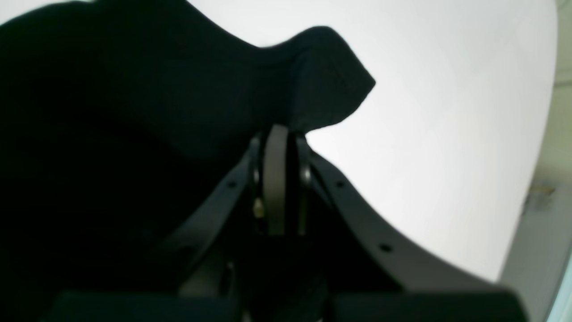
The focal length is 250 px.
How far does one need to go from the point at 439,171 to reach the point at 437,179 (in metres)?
0.011

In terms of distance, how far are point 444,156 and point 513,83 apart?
0.162 metres

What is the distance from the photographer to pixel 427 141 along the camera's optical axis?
28.2cm

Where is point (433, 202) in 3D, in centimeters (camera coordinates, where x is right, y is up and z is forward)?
(17.5, -4.9, 29.2)

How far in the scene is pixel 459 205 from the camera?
0.307 metres

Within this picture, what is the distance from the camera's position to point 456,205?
306mm

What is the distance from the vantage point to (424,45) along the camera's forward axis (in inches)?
10.73

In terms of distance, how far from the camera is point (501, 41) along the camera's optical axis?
1.046 ft

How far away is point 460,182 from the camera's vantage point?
305 millimetres

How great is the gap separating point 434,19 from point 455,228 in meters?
0.252

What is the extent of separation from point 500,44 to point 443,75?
0.118 metres

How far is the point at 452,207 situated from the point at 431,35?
8.12 inches

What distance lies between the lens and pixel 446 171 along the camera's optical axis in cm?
29.5

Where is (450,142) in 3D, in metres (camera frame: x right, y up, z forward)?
(0.197, 0.022, 0.294)

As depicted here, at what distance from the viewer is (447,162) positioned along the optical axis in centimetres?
29.5

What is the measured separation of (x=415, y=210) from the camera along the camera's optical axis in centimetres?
28.3

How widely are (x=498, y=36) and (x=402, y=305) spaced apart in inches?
16.72

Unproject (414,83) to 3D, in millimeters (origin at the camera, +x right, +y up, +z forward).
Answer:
(142, 87, 271)
